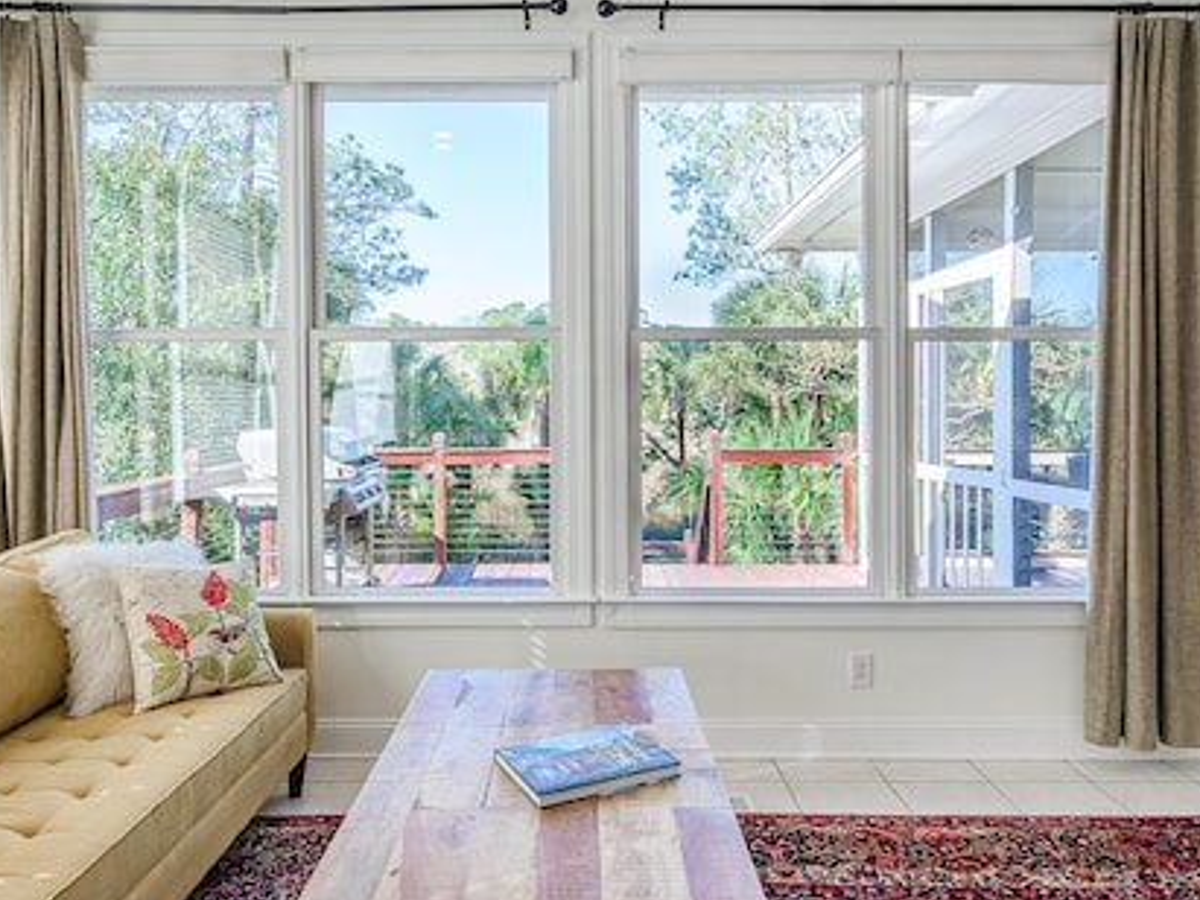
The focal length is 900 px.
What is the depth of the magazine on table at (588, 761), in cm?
174.2
